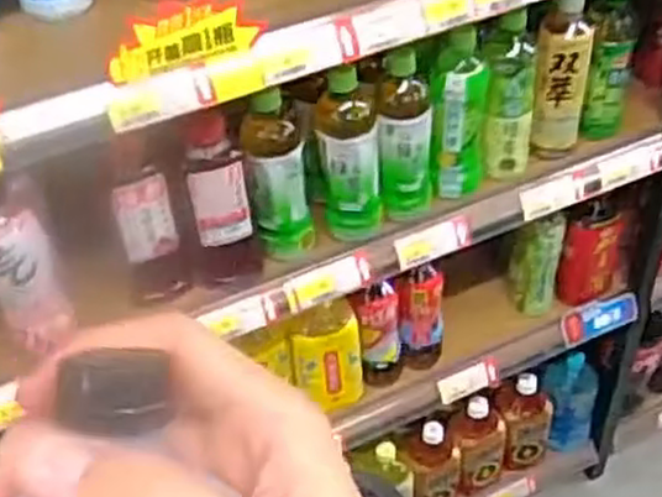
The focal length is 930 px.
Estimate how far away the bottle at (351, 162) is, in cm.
100.9
